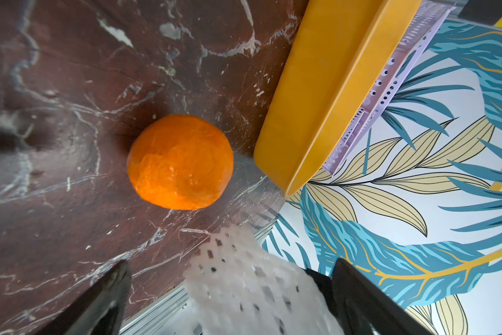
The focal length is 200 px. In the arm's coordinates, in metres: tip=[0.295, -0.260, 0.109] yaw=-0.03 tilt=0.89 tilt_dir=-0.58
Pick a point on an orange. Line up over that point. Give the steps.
Orange: at (180, 162)
Spot straight below the gripper: (175, 206)
Offset right in the image ≈ 0.012 m
Offset up in the image ≈ 0.021 m
Image right, in the arm's axes = (cos(yaw), sin(yaw)) = (cos(-0.03), sin(-0.03)) = (1.000, -0.030)
Image up, in the arm's axes = (-sin(yaw), cos(yaw)) = (0.030, 1.000)
Move = offset right × image right + offset up × image up = 0.012 × (1.000, -0.030) + 0.021 × (0.030, 1.000) = (0.013, 0.021) m
New position = tip + move = (0.295, -0.260) + (0.013, 0.021) = (0.308, -0.239) m
Distance to move = √(0.013² + 0.021²) = 0.025 m
Lined up before moving (within 0.02 m)? 0.025 ≥ 0.02, so no
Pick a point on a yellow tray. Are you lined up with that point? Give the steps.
Yellow tray: at (362, 5)
Spot straight below the gripper: (175, 206)
Offset right in the image ≈ 0.179 m
Offset up in the image ≈ 0.052 m
Image right, in the arm's axes = (cos(yaw), sin(yaw)) = (cos(-0.03), sin(-0.03)) = (1.000, -0.030)
Image up, in the arm's axes = (-sin(yaw), cos(yaw)) = (0.030, 1.000)
Move = offset right × image right + offset up × image up = 0.179 × (1.000, -0.030) + 0.052 × (0.030, 1.000) = (0.181, 0.047) m
New position = tip + move = (0.295, -0.260) + (0.181, 0.047) = (0.476, -0.213) m
Distance to move = √(0.181² + 0.047²) = 0.187 m
Lined up (within 0.02 m)? 0.187 ≥ 0.02, so no
